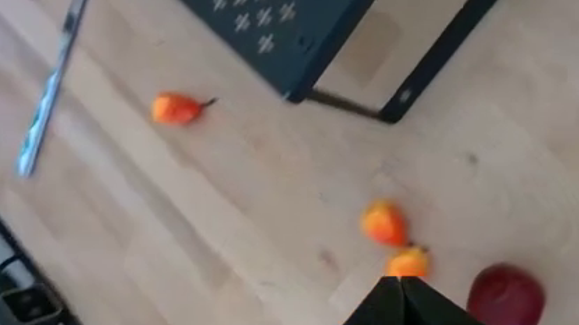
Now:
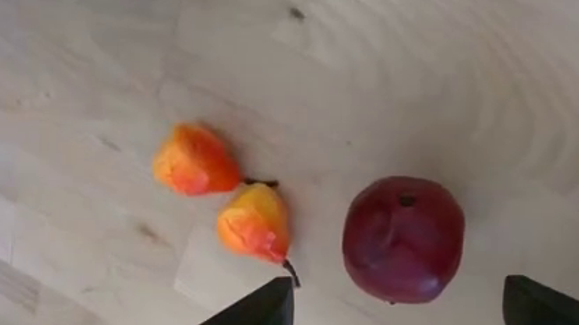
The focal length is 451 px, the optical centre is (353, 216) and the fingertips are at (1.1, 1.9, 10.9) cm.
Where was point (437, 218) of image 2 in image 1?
[531, 296]
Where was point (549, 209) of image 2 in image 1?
out of view
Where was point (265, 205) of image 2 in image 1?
[421, 260]
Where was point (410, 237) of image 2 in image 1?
[514, 302]
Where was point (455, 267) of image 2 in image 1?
out of view
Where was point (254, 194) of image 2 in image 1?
[417, 251]
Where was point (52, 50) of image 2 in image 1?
[315, 136]
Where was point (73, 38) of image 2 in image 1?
[331, 133]
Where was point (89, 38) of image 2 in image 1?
[342, 136]
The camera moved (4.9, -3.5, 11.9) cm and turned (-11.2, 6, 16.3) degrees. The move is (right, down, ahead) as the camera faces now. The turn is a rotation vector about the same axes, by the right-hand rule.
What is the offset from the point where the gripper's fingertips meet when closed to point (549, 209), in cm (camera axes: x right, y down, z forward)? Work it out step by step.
Match in image 1: out of view, so can't triangulate
Depth by eye ≈ 17.3 cm
Right of the camera = (x - centre x) · depth / focal length = (549 - 353) · 17.3 / 451 = 7.5 cm
Down from the camera = (y - centre y) · depth / focal length = (209 - 216) · 17.3 / 451 = -0.3 cm
From the fingertips = (right, down, depth) - fingertips = (7.5, -0.3, 17.3) - (1.1, 1.9, 10.9) = (6.4, -2.2, 6.4) cm
If I closed now, would that point be between the fingertips? no
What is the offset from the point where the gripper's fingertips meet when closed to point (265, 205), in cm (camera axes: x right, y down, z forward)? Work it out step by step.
Match in image 1: (421, 260)
Lens distortion: small
Corrected for the turn = (421, 260) rotated by (11.2, -6, -16.3) degrees = (371, 159)
Disparity in x = 371 - 265 = 106 px
Pixels from centre = 371 - 353 = 18 px
Depth = (focal length · move right - pixels from centre · move ahead) / disparity = (451 · 4.9 - 18 · 11.9) / 106 = (2209.9 - 214.2) / 106 = 1995.7 / 106 = 18.8 cm
Right of the camera = (x - centre x) · depth / focal length = (265 - 353) · 18.8 / 451 = -3.7 cm
Down from the camera = (y - centre y) · depth / focal length = (205 - 216) · 18.8 / 451 = -0.5 cm
From the fingertips = (right, down, depth) - fingertips = (-3.7, -0.5, 18.8) - (1.1, 1.9, 10.9) = (-4.8, -2.4, 7.9) cm
If I closed now, would that point be between the fingertips? no
